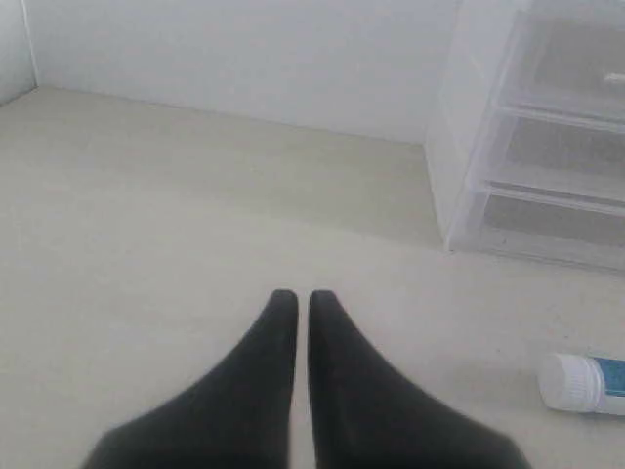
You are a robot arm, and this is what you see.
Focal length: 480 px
how far away is the point at (273, 225) from the camera in this shot
Reply in plain English. The camera's distance to the point at (273, 225) comes out to 47 cm.
The point at (126, 264) from the point at (301, 110), distance? Reply in plain English. The direct distance between the point at (126, 264) and the point at (301, 110) works out to 33 cm.
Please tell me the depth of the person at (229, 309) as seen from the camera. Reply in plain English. I can't spot any person.
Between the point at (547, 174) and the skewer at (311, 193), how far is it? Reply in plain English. I can't find the skewer in this picture.
Find the bottle and give the pixel. (583, 384)
